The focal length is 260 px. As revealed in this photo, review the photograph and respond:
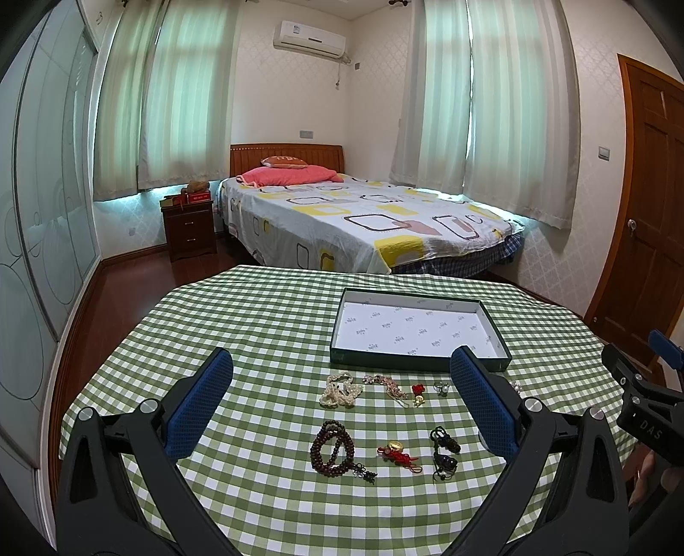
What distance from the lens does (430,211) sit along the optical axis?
4.595ft

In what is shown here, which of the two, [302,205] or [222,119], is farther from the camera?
[222,119]

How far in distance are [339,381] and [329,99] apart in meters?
3.166

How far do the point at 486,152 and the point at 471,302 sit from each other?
1585mm

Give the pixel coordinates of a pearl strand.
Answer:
(340,389)

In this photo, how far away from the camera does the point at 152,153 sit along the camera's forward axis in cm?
165.3

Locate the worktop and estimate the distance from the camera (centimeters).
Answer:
(265, 325), 50.9 centimeters

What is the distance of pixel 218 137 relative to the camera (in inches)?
78.71

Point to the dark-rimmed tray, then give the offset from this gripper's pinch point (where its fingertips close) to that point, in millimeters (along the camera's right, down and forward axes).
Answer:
[421,366], offset (133, 116, 278)

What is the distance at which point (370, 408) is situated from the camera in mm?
347

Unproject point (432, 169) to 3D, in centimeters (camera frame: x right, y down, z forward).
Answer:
(75.1, -88.7, 198.2)

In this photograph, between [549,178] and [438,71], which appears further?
[438,71]

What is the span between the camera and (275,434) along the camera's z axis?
295 mm

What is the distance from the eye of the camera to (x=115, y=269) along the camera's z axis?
174.0cm

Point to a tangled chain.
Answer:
[391, 387]

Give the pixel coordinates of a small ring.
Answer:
(441, 387)

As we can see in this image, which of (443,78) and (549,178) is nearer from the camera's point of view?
(549,178)

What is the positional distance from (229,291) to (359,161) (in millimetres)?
2628

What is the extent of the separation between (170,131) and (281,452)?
253.7cm

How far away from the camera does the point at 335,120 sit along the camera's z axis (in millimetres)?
2780

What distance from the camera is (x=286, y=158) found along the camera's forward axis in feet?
7.447

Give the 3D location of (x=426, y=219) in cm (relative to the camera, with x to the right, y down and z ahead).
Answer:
(40.0, -27.0, 119.8)
